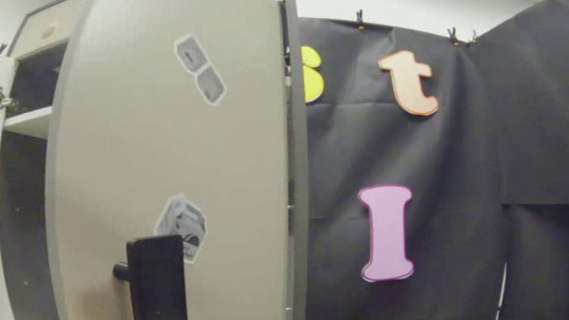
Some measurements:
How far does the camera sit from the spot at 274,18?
about 36.9 centimeters

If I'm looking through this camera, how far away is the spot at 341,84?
about 98.2 centimeters

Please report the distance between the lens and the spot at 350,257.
about 85.5 centimeters

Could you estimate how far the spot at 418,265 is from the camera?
about 83.4 centimeters

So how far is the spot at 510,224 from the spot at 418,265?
about 37.7 centimeters

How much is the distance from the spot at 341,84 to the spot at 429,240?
about 62.8 centimeters

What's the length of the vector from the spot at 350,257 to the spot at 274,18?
about 75.9 centimeters

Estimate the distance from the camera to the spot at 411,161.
about 90.2 centimeters

